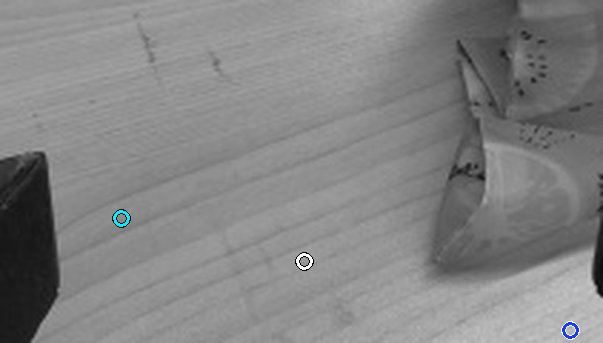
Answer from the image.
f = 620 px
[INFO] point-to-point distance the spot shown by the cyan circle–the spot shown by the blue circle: 12.5 centimetres.
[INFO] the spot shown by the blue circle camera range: 16.5 centimetres.
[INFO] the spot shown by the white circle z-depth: 17.4 centimetres.
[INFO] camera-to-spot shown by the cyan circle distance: 18.0 centimetres.
